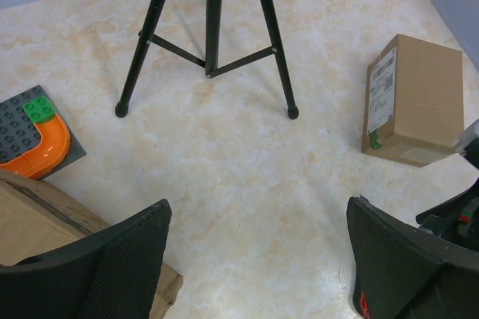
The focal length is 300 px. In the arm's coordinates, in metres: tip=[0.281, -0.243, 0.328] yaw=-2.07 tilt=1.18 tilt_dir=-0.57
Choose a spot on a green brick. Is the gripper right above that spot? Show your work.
Green brick: pixel (38, 108)
Going straight down, the gripper lands at: (222, 240)
Error right in the image ≈ -0.266 m
Error up in the image ≈ 0.172 m
Image right, in the arm's axes = (cos(yaw), sin(yaw)) = (cos(-2.07), sin(-2.07)) = (-0.479, -0.878)
Image up, in the arm's axes = (-sin(yaw), cos(yaw)) = (0.878, -0.479)
Move = error right * image right + error up * image up = -0.266 * (-0.479, -0.878) + 0.172 * (0.878, -0.479) = (0.278, 0.151) m
New position = tip + move = (0.281, -0.243) + (0.278, 0.151) = (0.559, -0.092) m
Length of the move = sqrt(0.278^2 + 0.151^2) = 0.316 m
Lined up (within 0.02 m)? 0.316 >= 0.02, so no
